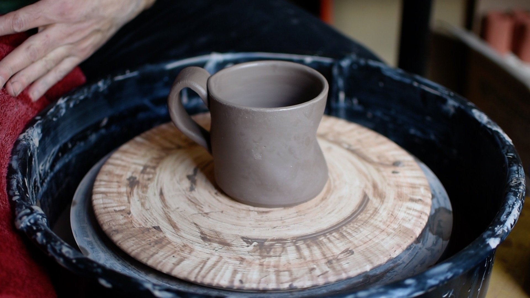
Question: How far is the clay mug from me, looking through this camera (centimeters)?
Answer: 53.8 cm.

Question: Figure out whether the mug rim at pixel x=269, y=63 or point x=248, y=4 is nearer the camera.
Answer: The mug rim at pixel x=269, y=63.

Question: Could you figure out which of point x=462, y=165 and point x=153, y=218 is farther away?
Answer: Point x=462, y=165.

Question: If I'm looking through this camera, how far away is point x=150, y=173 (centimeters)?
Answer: 61.4 cm.

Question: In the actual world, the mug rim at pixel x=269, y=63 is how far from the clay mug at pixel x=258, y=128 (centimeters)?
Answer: 9.3 cm.

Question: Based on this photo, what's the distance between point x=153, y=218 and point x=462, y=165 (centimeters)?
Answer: 29.1 cm.

